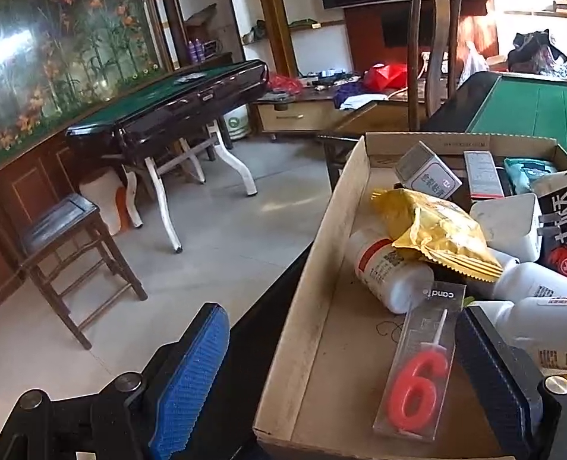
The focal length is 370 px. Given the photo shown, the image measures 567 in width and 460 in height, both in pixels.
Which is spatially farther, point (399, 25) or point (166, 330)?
point (399, 25)

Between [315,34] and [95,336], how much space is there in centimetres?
251.1

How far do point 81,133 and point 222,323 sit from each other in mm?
1810

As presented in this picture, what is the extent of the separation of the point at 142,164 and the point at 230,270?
27.90 inches

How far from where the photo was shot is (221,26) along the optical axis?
9.721ft

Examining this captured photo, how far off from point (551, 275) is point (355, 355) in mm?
120

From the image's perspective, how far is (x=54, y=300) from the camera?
4.308ft

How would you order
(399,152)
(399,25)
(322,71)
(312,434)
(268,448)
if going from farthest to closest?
(322,71) → (399,25) → (399,152) → (312,434) → (268,448)

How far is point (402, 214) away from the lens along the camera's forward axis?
201mm

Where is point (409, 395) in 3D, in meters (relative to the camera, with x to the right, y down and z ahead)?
(0.057, 0.080, 0.154)

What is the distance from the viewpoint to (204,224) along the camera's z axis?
6.627ft

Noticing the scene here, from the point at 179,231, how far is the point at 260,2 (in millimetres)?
1916

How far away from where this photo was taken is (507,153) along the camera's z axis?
0.304m

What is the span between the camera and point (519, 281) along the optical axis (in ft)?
0.543

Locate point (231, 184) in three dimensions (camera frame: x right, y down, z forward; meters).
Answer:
(-0.340, -0.289, 2.350)

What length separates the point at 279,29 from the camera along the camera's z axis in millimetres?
2597

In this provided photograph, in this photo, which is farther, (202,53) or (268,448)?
(202,53)

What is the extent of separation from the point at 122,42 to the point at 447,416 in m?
3.282

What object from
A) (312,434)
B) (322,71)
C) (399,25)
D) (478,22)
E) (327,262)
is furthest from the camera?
(322,71)

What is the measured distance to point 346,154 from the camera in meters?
1.406

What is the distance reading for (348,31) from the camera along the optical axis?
2368 millimetres

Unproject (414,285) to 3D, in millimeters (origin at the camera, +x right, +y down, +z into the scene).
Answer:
(73, 32, 194)

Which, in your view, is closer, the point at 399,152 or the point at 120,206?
the point at 399,152
